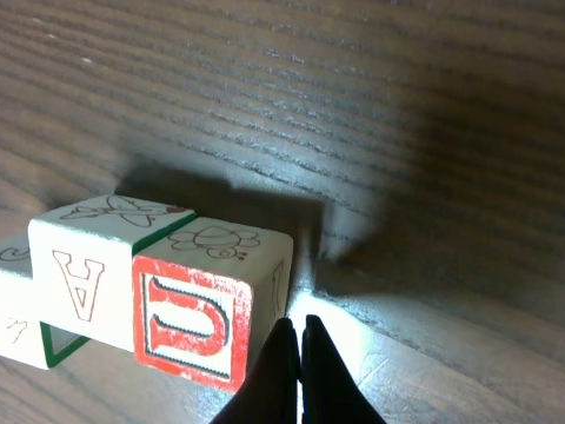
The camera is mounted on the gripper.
depth of the spot at pixel [458, 404]
4.1 inches
Which of the spot at pixel [106, 99] and the spot at pixel [134, 392] is at the front, depth-wise?
the spot at pixel [106, 99]
Measure how far the spot at pixel [214, 52] and the spot at pixel [384, 258] are from each other.
2.7 inches
Depth of the spot at pixel [384, 258] from the viewer?
3.9 inches
Determine whether the spot at pixel [387, 180] is positioned at a distance of less than 8 inches from the camera.
yes
Give the depth of the spot at pixel [510, 50] relative to the camera.
3.1 inches
If I'm looking through this camera, how far away is the spot at pixel [214, 52]?
3.9 inches
How long would a straight line from the spot at pixel [510, 50] to the spot at pixel [106, 99] be?
4.1 inches
